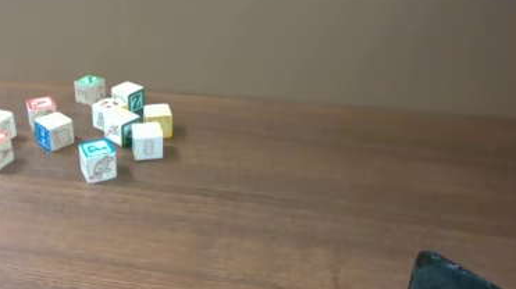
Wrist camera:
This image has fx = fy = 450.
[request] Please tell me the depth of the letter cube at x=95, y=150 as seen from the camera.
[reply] 43.4 cm
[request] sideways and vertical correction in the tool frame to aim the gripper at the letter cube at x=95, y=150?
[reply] 9.5 cm left, 14.7 cm down
